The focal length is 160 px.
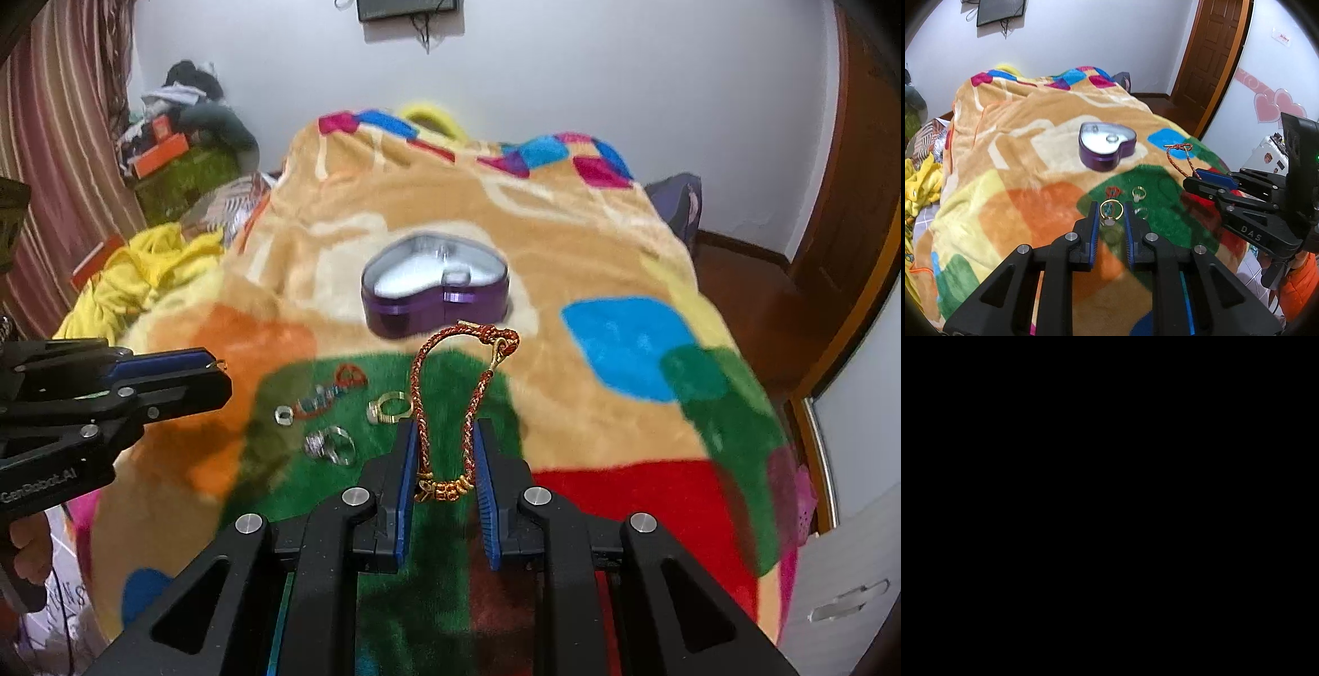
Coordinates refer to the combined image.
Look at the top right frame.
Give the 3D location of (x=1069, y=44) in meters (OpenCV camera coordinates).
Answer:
(-0.388, -1.085, 1.070)

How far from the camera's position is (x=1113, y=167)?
9.55 inches

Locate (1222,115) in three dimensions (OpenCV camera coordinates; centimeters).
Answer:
(84.0, -39.1, 96.1)

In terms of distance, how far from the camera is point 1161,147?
0.988 feet

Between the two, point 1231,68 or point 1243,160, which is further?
point 1243,160

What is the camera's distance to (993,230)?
4.41 inches

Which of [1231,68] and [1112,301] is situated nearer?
[1112,301]

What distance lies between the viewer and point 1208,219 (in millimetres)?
194

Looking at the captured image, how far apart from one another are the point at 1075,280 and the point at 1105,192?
122mm

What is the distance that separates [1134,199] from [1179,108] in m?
2.179

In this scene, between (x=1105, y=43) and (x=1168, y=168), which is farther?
(x=1105, y=43)

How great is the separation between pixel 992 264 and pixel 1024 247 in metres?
0.092

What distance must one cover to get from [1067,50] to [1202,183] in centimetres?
151.5

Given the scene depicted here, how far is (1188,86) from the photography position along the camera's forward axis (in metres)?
1.702

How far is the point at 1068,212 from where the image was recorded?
165 millimetres

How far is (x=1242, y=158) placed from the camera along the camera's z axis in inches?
35.12

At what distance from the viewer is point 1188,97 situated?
1787mm
